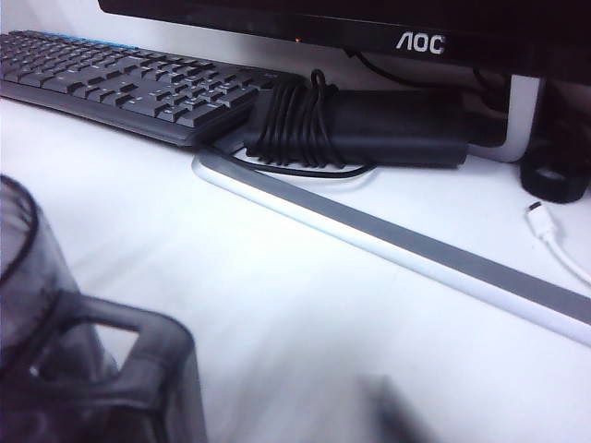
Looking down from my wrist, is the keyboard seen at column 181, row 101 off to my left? Yes.
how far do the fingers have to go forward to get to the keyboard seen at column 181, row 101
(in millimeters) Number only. 258
